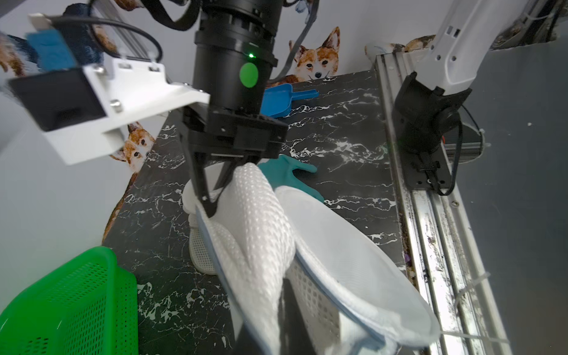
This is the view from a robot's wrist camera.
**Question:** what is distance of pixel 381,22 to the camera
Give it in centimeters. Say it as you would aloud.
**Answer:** fifty-four centimetres

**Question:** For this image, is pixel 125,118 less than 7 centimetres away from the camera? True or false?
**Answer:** false

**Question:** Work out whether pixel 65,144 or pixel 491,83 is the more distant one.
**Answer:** pixel 491,83

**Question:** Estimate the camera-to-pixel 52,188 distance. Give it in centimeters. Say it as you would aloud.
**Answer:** forty-six centimetres

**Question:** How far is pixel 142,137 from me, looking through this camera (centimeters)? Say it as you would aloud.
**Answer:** sixty-eight centimetres

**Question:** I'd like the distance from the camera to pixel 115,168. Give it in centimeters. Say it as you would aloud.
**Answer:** fifty-nine centimetres

